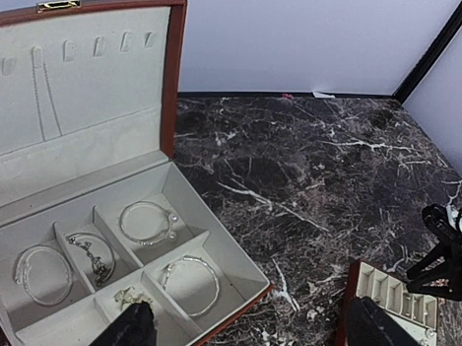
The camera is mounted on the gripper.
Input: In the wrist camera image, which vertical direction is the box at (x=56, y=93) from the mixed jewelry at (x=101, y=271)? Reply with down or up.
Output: Up
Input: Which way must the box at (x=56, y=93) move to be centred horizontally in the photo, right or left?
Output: Right
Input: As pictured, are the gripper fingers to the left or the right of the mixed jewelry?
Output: Right
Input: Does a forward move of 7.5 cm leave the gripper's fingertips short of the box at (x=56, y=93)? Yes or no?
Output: Yes
